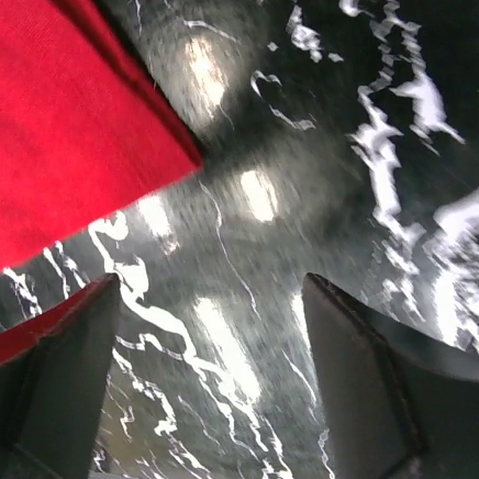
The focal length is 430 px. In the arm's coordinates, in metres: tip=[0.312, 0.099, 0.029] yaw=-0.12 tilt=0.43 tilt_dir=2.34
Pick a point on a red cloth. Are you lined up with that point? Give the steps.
Red cloth: pixel (14, 126)
Going straight down, the gripper lands at: (231, 244)
Offset right in the picture ≈ -0.085 m
Offset up in the picture ≈ 0.041 m
Picture right, in the arm's axes = (cos(yaw), sin(yaw)) = (cos(-0.12), sin(-0.12)) = (0.993, -0.120)
Picture up, in the arm's axes = (-sin(yaw), cos(yaw)) = (0.120, 0.993)
Move = offset right × picture right + offset up × picture up = -0.085 × (0.993, -0.120) + 0.041 × (0.120, 0.993) = (-0.079, 0.051) m
New position = tip + move = (0.312, 0.099) + (-0.079, 0.051) = (0.233, 0.150) m
Length of the move = √((-0.079)² + 0.051²) = 0.094 m
Lined up (within 0.02 m)? 0.094 ≥ 0.02, so no
